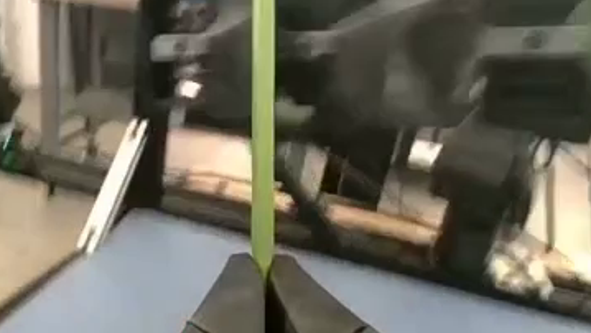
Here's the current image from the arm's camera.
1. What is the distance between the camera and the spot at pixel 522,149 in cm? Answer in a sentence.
I'd say 52.5 cm.
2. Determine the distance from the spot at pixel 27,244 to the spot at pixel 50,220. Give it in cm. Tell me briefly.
roughly 23.4 cm
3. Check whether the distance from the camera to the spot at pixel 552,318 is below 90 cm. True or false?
True
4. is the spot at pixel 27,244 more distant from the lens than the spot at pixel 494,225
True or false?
True
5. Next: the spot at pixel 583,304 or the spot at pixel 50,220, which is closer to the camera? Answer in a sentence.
Pretty sure it's the spot at pixel 583,304.
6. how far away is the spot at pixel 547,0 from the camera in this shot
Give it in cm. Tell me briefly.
19.8 cm or so.
